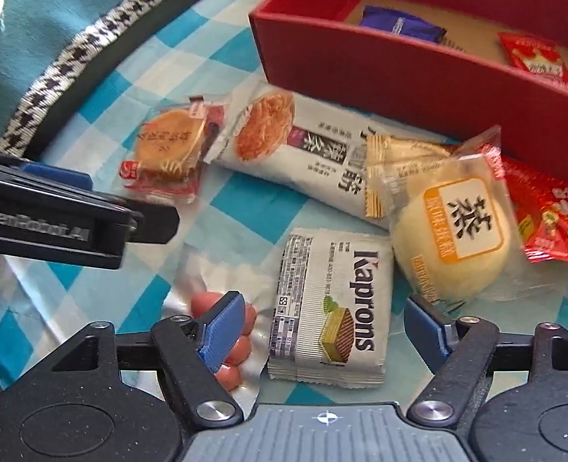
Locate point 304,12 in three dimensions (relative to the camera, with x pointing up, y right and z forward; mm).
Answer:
(174, 12, 258)

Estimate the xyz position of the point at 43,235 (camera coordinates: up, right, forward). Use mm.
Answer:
(-2, -66, 85)

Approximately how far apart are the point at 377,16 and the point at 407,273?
9.00 inches

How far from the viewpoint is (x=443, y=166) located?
156 mm

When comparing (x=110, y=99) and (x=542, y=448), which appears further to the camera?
(x=110, y=99)

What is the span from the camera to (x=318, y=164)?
21.1 centimetres

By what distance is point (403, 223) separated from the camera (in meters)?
0.163

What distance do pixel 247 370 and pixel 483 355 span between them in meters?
0.135

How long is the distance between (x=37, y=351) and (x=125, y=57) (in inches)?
10.78

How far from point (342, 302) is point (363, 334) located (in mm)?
19

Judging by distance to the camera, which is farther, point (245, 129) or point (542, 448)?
point (245, 129)

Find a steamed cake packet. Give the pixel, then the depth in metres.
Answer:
(455,229), 0.150 metres

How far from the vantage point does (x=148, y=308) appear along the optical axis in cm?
21.2

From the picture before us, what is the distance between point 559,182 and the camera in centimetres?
19.1

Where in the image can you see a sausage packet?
[240, 352]

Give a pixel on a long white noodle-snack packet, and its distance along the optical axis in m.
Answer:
[298, 144], 0.217 m

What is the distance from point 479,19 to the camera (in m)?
0.273

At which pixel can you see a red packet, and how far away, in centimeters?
(537, 63), 22.2 centimeters

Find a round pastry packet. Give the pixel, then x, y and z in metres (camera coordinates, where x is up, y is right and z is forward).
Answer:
[170, 147], at (0.054, -0.076, 0.232)

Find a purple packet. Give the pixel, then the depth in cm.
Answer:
(402, 23), 26.0 cm

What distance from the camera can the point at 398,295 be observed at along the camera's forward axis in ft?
0.609

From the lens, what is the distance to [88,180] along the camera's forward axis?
198 mm

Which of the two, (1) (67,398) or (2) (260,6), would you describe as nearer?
(1) (67,398)
